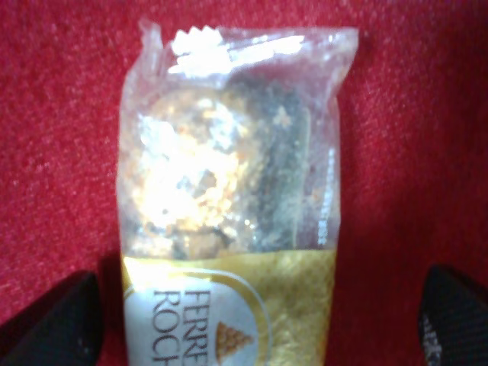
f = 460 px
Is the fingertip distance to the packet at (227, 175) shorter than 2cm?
no
